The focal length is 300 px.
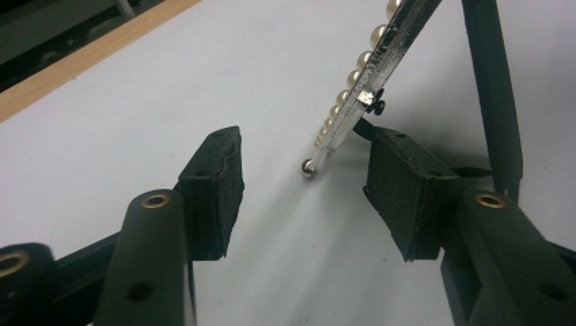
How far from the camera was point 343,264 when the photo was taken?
0.149m

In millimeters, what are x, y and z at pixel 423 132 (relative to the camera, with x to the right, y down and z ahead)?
(92, -21, 200)

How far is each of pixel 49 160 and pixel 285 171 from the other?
7.07 inches

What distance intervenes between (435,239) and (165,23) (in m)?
0.380

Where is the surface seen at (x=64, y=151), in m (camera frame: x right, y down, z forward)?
(-0.171, -0.009, 0.224)

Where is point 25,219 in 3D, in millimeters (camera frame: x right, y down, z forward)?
(-168, 36, 187)

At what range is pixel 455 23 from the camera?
11.29 inches

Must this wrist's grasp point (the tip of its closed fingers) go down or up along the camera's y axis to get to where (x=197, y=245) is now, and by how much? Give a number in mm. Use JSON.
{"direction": "down", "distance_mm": 28}

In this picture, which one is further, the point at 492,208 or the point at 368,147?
the point at 368,147

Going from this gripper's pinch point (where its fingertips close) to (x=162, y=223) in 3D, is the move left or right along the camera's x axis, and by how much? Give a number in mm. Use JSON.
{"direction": "left", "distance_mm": 34}

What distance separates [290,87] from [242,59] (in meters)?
0.068

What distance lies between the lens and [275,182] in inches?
7.31

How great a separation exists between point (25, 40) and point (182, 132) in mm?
1791

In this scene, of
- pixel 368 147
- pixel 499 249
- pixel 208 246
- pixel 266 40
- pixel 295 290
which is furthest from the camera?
pixel 266 40

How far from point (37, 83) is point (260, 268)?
12.87 inches

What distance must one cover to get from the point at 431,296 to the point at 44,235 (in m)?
0.219

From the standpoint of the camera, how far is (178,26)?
0.343 meters

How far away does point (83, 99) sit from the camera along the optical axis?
264 mm

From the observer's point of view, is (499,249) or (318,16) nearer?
(499,249)

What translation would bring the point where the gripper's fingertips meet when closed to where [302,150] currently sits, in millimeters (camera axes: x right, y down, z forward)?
(5, -4, 93)

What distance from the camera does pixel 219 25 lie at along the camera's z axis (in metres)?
0.334

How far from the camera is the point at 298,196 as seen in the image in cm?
17.8

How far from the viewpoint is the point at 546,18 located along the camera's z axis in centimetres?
27.6

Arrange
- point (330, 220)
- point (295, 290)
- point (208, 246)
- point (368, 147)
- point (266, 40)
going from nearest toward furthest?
1. point (208, 246)
2. point (295, 290)
3. point (330, 220)
4. point (368, 147)
5. point (266, 40)

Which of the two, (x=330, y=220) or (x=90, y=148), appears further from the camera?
(x=90, y=148)

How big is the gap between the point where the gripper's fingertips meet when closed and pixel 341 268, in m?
0.074

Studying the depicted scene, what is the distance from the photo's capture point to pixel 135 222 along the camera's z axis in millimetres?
69
